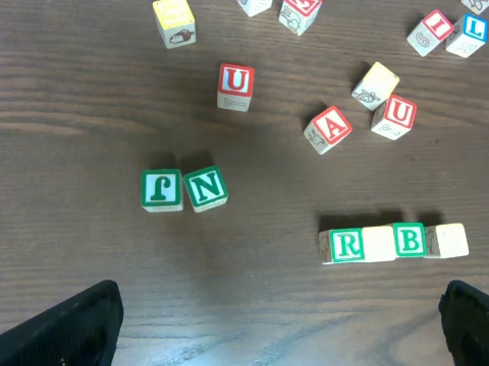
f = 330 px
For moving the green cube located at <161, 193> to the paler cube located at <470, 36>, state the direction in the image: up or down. Up
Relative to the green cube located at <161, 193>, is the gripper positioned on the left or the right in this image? Right
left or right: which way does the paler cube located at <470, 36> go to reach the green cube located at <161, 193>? Left
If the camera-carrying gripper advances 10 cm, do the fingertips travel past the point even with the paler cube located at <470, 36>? No
